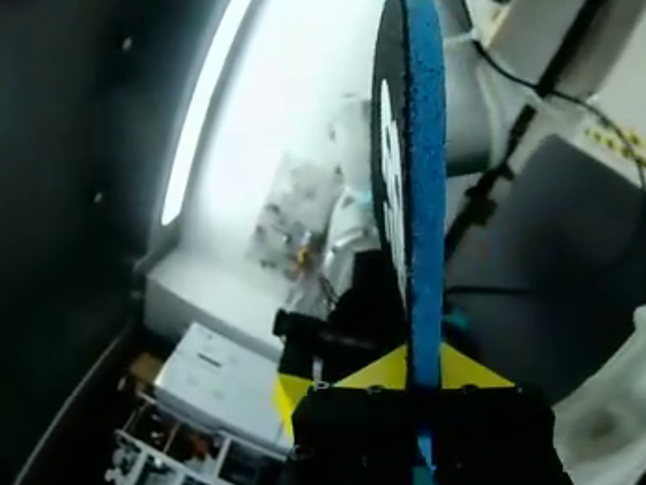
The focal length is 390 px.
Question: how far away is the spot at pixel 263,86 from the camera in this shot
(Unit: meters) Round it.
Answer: 3.12 m

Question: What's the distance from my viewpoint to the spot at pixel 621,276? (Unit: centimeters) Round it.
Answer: 34 cm

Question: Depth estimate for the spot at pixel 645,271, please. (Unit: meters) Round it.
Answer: 0.31 m

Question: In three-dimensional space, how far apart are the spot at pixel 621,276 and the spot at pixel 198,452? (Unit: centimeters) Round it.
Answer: 325 cm

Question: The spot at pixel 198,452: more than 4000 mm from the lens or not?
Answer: no

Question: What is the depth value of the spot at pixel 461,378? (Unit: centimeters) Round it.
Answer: 9 cm

